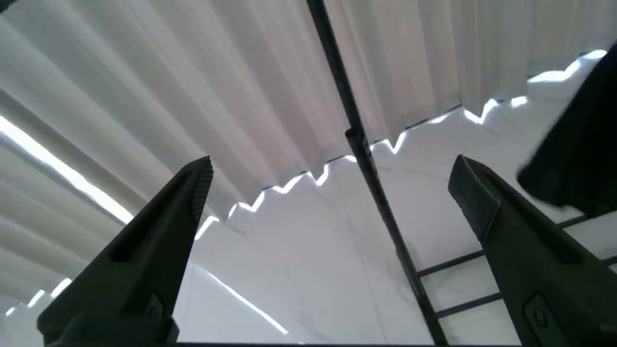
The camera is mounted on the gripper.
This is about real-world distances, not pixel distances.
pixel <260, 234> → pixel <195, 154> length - 1.5 ft
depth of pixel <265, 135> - 4.5 ft
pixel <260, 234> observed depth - 4.8 ft
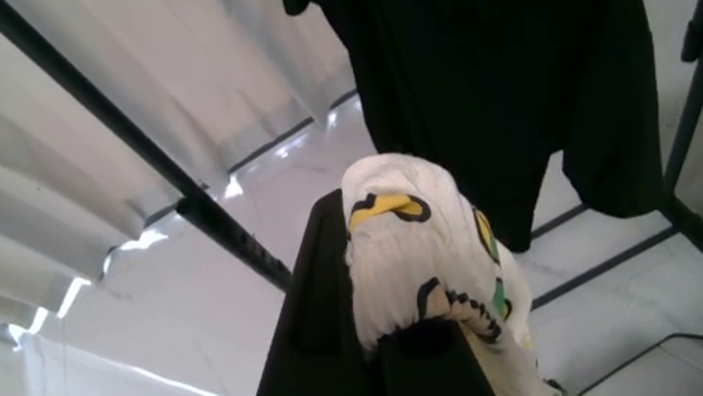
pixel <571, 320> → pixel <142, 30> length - 3.7 ft
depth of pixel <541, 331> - 3.5 ft
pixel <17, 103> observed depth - 3.4 ft
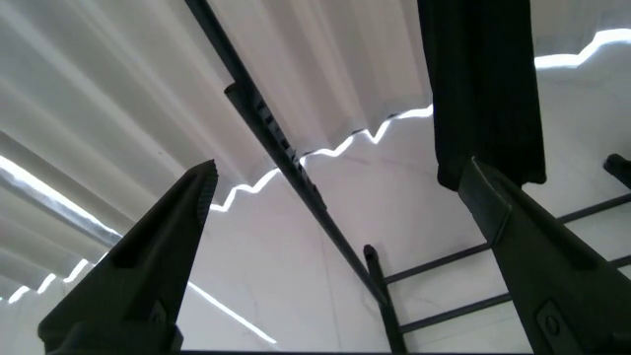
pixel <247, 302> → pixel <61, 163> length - 2.8 ft
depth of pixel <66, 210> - 4.4 ft
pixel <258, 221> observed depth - 4.3 ft
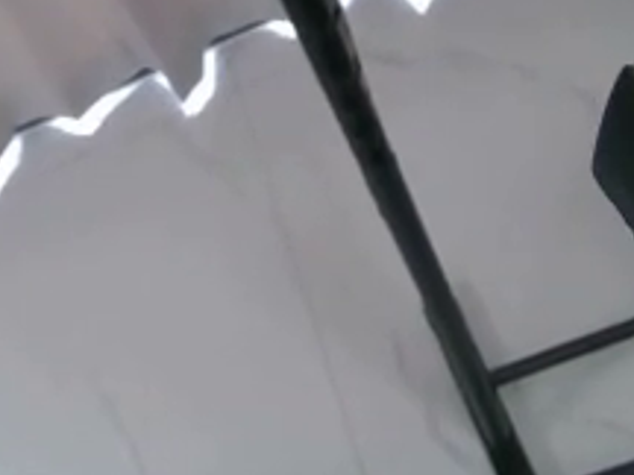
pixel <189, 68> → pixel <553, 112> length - 1.8 ft
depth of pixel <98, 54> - 4.7 ft
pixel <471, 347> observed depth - 3.0 ft
